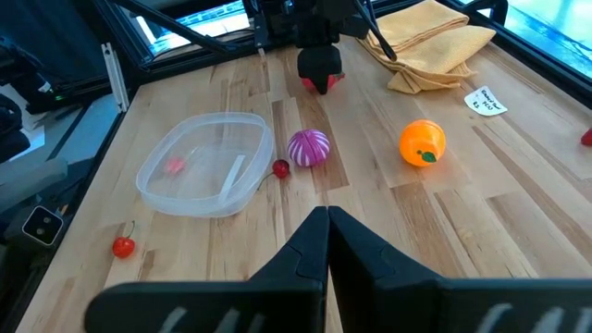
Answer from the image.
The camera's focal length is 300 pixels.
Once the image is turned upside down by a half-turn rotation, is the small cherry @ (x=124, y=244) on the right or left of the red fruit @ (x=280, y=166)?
right
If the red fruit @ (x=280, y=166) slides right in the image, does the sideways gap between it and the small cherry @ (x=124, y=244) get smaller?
no
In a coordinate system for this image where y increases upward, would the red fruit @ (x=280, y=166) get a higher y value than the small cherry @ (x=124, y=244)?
yes
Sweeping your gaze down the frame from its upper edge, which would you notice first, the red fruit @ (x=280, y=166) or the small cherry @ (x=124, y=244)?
the red fruit
